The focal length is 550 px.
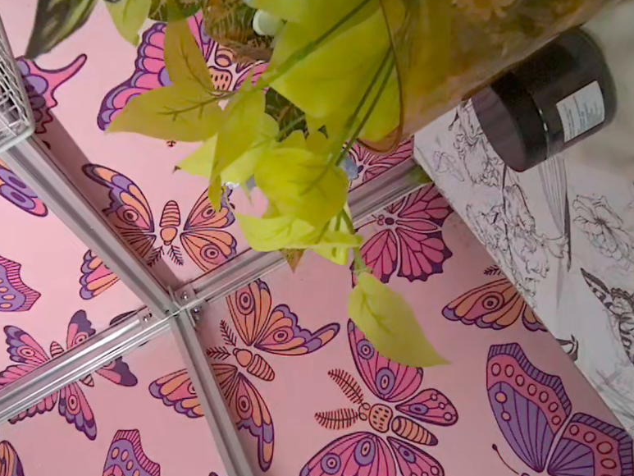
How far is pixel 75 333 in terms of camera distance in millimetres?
750

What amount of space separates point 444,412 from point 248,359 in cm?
26.2

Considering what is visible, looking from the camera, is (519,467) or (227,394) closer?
(519,467)

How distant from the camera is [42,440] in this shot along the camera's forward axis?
29.60 inches

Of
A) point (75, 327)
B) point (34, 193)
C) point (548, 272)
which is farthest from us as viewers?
point (75, 327)

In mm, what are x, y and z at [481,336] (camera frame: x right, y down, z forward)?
(204, 120, 747)

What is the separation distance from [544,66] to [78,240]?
0.499 metres

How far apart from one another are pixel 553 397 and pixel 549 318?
0.130 metres

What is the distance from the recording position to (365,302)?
0.223 meters

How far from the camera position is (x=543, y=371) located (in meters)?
0.720

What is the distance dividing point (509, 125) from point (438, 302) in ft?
1.396

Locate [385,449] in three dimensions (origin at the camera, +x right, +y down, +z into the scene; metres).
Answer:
(0.079, 0.246, 0.699)

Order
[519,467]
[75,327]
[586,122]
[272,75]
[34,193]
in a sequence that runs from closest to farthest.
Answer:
[272,75] < [586,122] < [34,193] < [519,467] < [75,327]

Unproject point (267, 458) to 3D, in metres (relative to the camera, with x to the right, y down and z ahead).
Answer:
(-0.068, 0.269, 0.709)

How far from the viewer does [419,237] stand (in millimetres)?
820

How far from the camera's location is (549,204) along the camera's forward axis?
1.728 ft

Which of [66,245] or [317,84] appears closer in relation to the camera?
[317,84]

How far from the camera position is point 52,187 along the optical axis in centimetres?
50.0

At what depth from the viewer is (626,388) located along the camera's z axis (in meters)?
0.555

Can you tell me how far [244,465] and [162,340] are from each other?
21.9 centimetres

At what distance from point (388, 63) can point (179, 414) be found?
0.610 metres

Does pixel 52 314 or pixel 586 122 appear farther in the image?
pixel 52 314

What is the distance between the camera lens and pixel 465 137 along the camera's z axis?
611mm
